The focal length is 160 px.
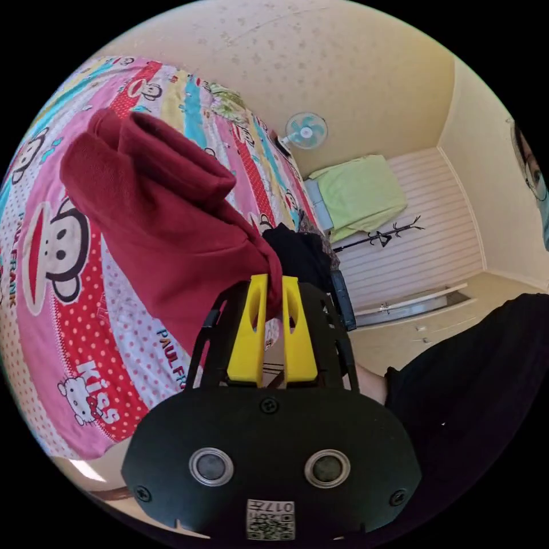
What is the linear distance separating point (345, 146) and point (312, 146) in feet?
2.853

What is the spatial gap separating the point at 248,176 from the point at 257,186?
0.063 meters

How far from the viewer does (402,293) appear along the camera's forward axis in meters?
2.007

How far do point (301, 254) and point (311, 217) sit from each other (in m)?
0.765

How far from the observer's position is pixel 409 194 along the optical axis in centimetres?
172.9

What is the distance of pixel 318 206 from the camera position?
1999 mm

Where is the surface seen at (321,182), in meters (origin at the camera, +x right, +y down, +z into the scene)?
(0.617, -1.359, 1.950)

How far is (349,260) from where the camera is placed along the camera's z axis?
7.442 feet

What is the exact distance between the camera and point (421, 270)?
6.105ft

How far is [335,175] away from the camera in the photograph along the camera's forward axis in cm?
187.4

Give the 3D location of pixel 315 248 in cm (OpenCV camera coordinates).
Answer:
(14.4, -12.0, 58.2)

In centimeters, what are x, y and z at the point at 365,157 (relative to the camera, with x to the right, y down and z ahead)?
(126.5, -175.9, 169.4)

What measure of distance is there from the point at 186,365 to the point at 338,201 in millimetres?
2279

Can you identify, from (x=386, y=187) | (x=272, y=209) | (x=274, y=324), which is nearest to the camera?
(x=274, y=324)

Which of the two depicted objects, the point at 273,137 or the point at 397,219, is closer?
the point at 273,137

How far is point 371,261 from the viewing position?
7.047ft

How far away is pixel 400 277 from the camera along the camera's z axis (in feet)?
6.581

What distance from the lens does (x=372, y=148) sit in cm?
154.0

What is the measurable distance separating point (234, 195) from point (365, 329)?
1.945 metres

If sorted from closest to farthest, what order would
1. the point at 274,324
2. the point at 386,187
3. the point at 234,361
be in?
the point at 234,361
the point at 274,324
the point at 386,187

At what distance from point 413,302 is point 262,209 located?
2.252 meters

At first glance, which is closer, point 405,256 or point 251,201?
point 251,201

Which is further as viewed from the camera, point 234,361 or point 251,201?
point 251,201
